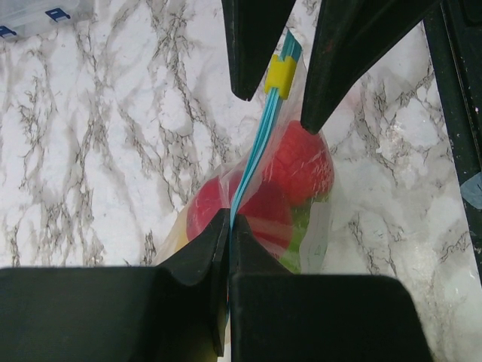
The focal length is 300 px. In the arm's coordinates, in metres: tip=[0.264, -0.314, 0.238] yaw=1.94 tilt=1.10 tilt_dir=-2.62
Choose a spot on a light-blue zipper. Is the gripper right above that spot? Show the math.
Light-blue zipper: pixel (260, 143)
Where the gripper would land: (293, 234)
Error right in the image: about 0.025 m, ignoring height (the point only appears left of the landing spot because of the viewpoint)
Error up in the image: about 0.028 m
Image right, in the arm's axes = (cos(yaw), sin(yaw)) = (cos(1.94), sin(1.94)) = (-0.361, 0.933)
Image up, in the arm's axes = (-sin(yaw), cos(yaw)) = (-0.933, -0.361)
Move = error right * image right + error up * image up = 0.025 * (-0.361, 0.933) + 0.028 * (-0.933, -0.361) = (-0.035, 0.013) m
Target = tip + move = (0.264, -0.314) + (-0.035, 0.013) = (0.229, -0.301) m
Length of the move = sqrt((-0.035)^2 + 0.013^2) = 0.037 m
Lined up (within 0.02 m)? 0.037 >= 0.02, so no
